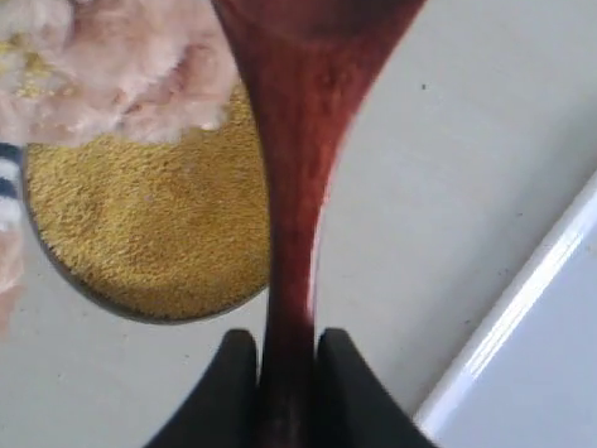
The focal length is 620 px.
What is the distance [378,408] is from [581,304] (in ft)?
0.970

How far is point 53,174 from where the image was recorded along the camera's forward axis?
314 mm

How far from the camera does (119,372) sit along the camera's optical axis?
37.8cm

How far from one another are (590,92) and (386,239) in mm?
136

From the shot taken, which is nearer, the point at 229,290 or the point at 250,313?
the point at 229,290

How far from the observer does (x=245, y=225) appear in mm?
308

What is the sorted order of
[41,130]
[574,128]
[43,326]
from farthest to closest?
[43,326] > [574,128] > [41,130]

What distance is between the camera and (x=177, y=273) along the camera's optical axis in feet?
1.022

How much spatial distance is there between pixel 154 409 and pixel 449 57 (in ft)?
0.884

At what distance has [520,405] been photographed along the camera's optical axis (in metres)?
0.352

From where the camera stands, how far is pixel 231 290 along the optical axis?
30.9 cm

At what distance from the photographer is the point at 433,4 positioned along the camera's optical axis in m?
0.354

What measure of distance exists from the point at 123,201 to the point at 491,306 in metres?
0.210

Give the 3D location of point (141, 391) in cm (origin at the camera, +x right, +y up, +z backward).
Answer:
(-9.5, -10.1, -37.7)

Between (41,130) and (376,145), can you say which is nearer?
(41,130)

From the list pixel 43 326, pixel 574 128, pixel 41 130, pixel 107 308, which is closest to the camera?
pixel 41 130

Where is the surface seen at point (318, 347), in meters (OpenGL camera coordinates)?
(0.004, -0.022, -0.111)

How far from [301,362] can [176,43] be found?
0.137m

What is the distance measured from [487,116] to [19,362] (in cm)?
31.6

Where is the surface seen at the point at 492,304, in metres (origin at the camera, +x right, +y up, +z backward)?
(0.109, -0.045, -0.354)

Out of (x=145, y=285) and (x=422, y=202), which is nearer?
(x=145, y=285)

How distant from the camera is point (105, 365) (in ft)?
1.244

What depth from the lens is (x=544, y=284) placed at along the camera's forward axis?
0.347 metres
